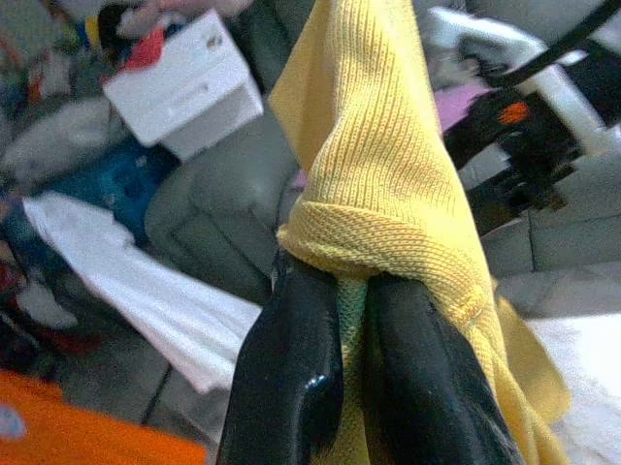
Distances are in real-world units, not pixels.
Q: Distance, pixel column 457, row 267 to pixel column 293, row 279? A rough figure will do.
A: 3 centimetres
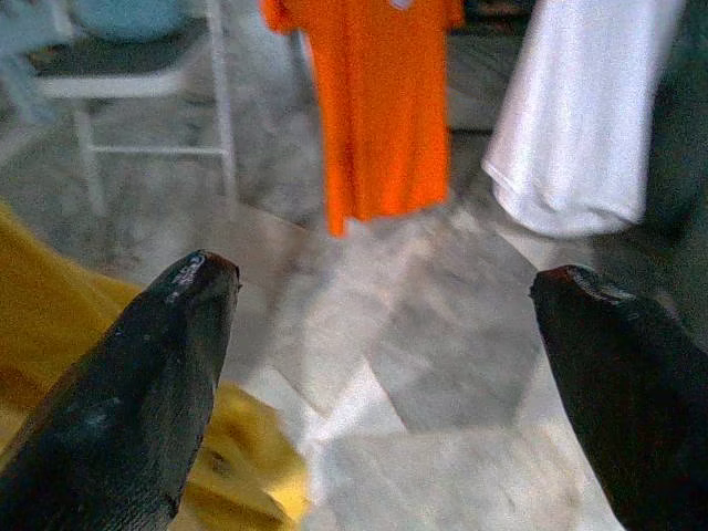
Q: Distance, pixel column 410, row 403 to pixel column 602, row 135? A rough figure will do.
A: 59 centimetres
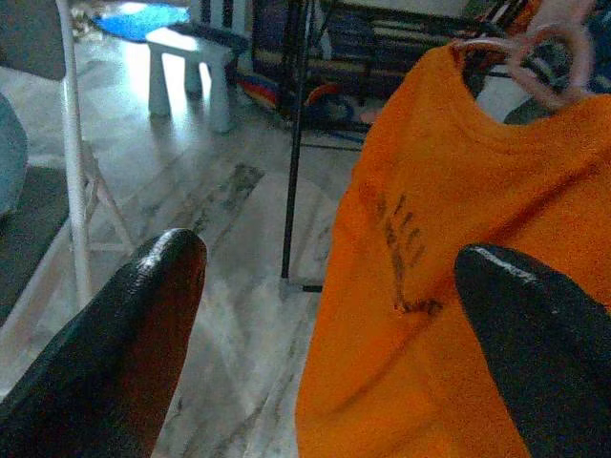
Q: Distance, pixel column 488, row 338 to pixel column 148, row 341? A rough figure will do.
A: 7 centimetres
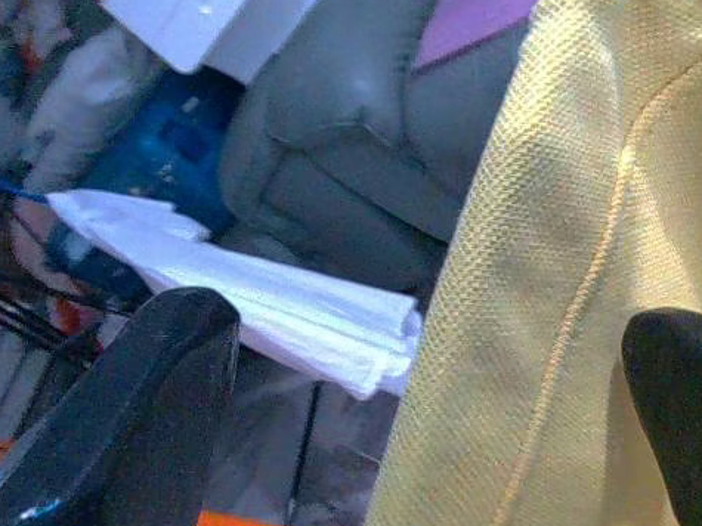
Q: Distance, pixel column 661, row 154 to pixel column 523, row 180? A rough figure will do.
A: 3 centimetres
